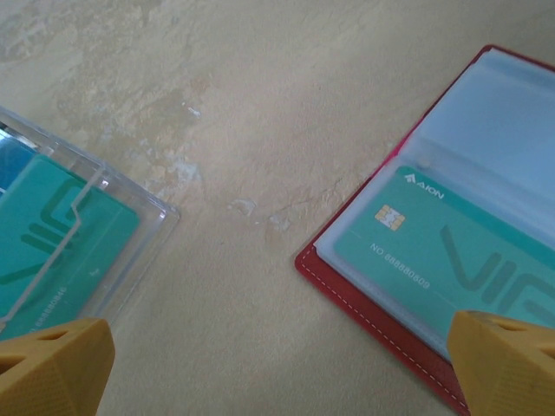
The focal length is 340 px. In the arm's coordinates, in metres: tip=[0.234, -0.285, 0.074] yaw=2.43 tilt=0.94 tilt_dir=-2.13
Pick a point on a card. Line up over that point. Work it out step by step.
Card: pixel (430, 256)
Going straight down, the gripper lands at: (304, 345)
Gap right in the image ≈ 0.055 m
Gap up in the image ≈ 0.033 m
Image right, in the arm's axes = (cos(yaw), sin(yaw)) = (cos(2.43), sin(2.43)) = (-0.757, 0.653)
Image up, in the arm's axes = (-sin(yaw), cos(yaw)) = (-0.653, -0.757)
Move = gap right × image right + gap up × image up = 0.055 × (-0.757, 0.653) + 0.033 × (-0.653, -0.757) = (-0.063, 0.011) m
Target = tip + move = (0.234, -0.285) + (-0.063, 0.011) = (0.171, -0.274) m
Distance to move = √((-0.063)² + 0.011²) = 0.064 m
Lined up to begin with (within 0.02 m)? 0.064 ≥ 0.02, so no
